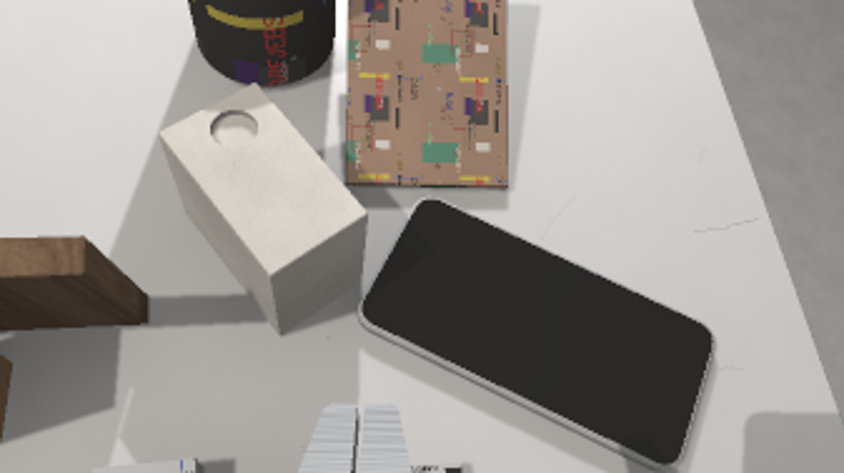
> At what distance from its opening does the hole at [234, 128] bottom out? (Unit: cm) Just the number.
0.4
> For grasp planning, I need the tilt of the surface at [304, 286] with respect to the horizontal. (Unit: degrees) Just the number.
90
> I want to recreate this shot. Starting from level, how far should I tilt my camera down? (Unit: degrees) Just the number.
62
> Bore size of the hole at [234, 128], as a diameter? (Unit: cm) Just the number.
1.9
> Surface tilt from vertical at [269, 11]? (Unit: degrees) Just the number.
0
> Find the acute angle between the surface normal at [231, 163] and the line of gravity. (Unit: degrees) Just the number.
0
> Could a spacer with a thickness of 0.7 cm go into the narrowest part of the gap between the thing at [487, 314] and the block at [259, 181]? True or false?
False.
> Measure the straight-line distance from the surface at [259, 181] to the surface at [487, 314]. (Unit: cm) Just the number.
12.1
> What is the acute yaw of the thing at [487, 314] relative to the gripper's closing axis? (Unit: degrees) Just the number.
26
